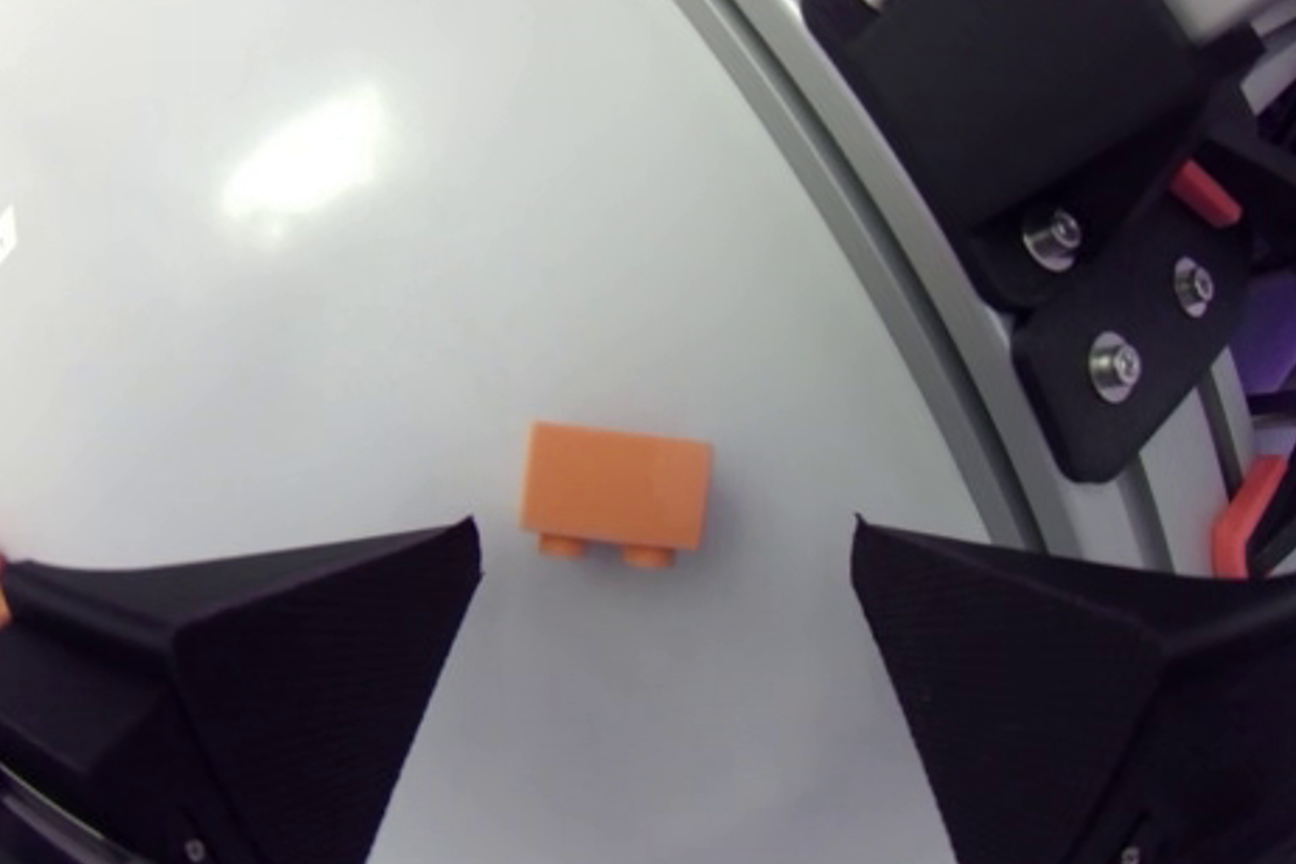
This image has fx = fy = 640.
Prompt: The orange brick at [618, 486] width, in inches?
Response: The physical width of the orange brick at [618, 486] comes out to 0.7 in.

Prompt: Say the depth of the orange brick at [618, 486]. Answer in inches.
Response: The orange brick at [618, 486] has a depth from the camera of 4.2 in.

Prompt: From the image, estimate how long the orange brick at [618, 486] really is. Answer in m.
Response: In real life, the orange brick at [618, 486] is about 0.031 m long.

